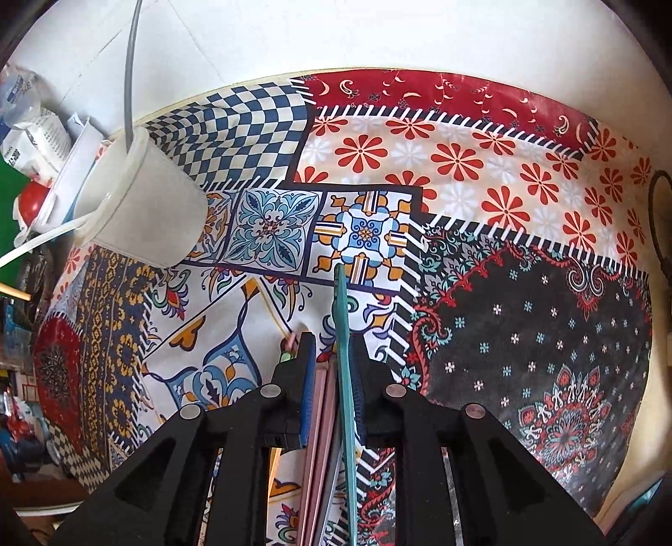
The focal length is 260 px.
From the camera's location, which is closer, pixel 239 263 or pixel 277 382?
pixel 277 382

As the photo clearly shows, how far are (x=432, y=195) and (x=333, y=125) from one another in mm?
107

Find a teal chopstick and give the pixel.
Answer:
[342,332]

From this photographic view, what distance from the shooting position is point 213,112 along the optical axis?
0.215 m

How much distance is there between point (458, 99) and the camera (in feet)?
0.480

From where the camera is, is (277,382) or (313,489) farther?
(313,489)

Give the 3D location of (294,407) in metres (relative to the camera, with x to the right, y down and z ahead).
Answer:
(-0.011, 0.041, 0.075)

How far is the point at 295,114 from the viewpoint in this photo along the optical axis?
0.676 ft

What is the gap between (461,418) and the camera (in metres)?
0.062

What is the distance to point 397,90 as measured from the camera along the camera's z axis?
6.22 inches

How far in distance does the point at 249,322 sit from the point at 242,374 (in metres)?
0.036

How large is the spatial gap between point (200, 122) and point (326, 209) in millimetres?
201

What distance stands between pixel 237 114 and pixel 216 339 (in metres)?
0.218

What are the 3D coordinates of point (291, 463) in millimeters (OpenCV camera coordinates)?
(-24, 120, 135)

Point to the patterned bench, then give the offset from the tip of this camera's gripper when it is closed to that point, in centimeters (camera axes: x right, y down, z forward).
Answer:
(504,177), offset (13.0, -11.1, 2.1)

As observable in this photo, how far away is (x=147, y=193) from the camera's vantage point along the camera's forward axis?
0.134 metres

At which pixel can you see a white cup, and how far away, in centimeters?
(139, 202), 13.0 centimeters

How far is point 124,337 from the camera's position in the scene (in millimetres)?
194

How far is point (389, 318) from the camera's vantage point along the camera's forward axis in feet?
0.486

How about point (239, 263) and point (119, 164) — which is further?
point (239, 263)
